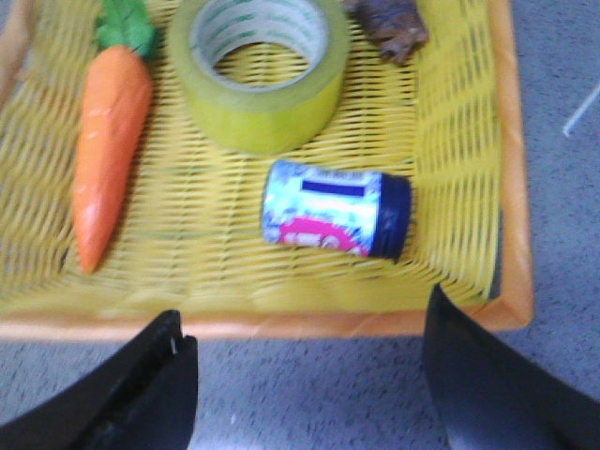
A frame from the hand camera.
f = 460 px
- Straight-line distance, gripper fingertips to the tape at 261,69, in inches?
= 10.4
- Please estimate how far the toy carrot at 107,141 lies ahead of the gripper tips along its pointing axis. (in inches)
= 7.2
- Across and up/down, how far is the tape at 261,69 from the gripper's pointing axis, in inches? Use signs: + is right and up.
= (-1.2, +2.0)
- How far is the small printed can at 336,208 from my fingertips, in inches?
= 5.2
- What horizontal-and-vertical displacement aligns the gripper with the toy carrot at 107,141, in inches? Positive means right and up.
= (-4.7, +0.5)
